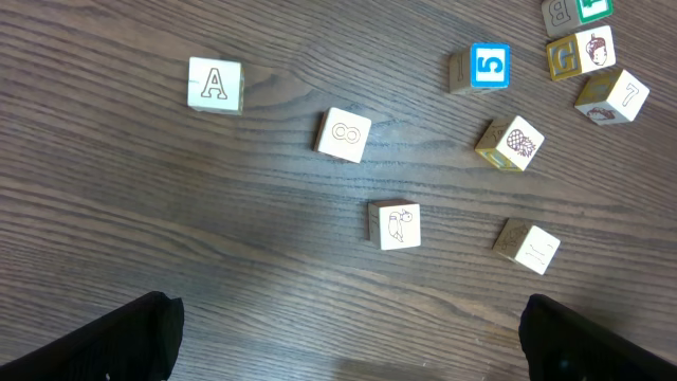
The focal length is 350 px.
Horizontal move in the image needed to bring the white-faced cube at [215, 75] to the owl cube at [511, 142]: right.
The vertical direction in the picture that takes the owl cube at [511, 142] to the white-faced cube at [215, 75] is up.
